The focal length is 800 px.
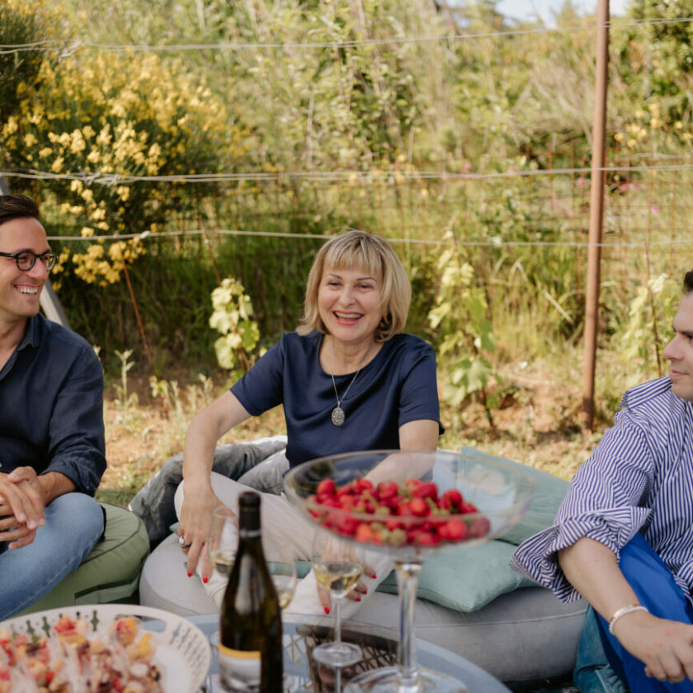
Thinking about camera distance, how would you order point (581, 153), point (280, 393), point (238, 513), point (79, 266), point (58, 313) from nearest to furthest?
point (238, 513) < point (280, 393) < point (58, 313) < point (79, 266) < point (581, 153)

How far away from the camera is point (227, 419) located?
224 centimetres

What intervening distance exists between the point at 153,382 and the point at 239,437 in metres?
0.64

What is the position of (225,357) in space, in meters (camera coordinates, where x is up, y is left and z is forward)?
(-0.06, 0.60, 3.98)

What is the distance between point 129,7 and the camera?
5781mm

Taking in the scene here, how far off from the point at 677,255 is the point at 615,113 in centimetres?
153

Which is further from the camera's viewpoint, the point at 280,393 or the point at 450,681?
the point at 280,393

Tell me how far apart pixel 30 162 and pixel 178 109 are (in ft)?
2.91

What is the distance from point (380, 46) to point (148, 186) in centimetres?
213

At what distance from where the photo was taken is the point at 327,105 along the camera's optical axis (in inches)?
196

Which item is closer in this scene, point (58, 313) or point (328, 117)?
point (58, 313)

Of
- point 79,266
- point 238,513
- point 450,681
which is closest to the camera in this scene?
point 238,513

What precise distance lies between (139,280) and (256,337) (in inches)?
40.7

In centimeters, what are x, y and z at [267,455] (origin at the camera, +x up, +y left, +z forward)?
(-37, 27, 272)

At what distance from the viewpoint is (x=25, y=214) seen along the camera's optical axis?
2.16 m

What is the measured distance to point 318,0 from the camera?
548cm

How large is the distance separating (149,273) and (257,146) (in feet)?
4.08

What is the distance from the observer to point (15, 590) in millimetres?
1843

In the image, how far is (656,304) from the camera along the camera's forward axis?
3.77 metres

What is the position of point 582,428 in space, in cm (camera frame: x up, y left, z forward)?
(-38, -109, 370)

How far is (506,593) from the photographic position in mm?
2033

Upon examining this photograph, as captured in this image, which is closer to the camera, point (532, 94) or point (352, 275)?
point (352, 275)

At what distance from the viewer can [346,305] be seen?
2.13 metres
